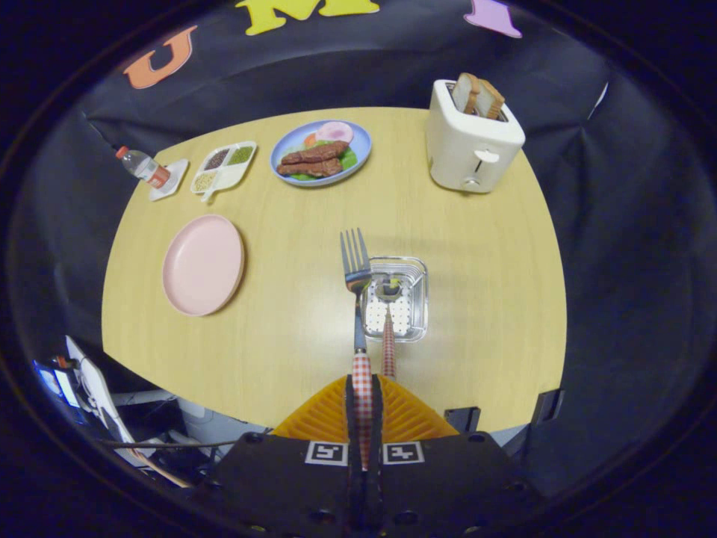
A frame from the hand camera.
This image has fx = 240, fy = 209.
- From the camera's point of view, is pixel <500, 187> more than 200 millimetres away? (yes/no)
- yes
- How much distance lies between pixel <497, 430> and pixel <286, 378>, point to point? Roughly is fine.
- 39 centimetres
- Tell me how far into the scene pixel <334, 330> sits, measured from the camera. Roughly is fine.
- 35 centimetres
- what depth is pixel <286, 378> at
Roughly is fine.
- 34 centimetres
